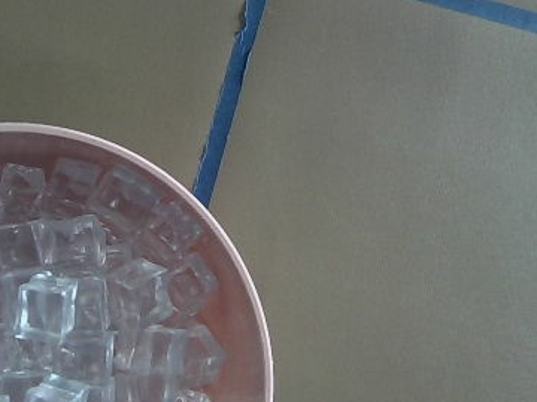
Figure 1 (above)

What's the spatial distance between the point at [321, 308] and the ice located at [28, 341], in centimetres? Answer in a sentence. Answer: The point at [321, 308] and the ice located at [28, 341] sit about 15.2 cm from each other.
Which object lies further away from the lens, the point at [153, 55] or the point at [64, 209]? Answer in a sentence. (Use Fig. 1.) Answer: Out of the point at [153, 55] and the point at [64, 209], the one further from the camera is the point at [153, 55].
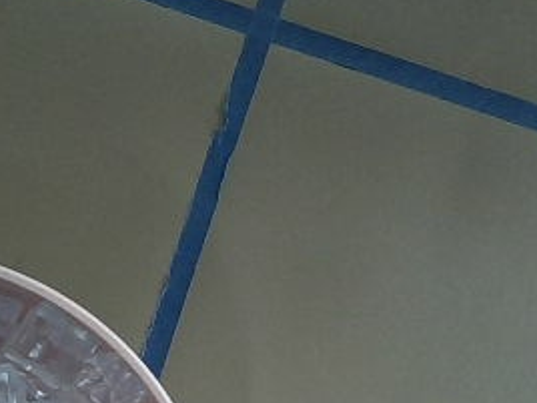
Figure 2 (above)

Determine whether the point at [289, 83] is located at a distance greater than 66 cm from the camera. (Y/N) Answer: N
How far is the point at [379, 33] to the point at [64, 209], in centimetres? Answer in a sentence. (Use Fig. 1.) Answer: The 3D distance between the point at [379, 33] and the point at [64, 209] comes to 18.5 cm.
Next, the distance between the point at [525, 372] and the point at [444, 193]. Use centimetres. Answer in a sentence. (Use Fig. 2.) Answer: Going straight from the point at [525, 372] to the point at [444, 193] covers 8.1 cm.
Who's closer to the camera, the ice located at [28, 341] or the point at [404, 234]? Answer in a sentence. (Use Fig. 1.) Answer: Of the ice located at [28, 341] and the point at [404, 234], the lower depth value goes to the ice located at [28, 341].
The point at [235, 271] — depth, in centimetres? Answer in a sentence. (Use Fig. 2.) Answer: The camera is separated from the point at [235, 271] by 37.6 cm.
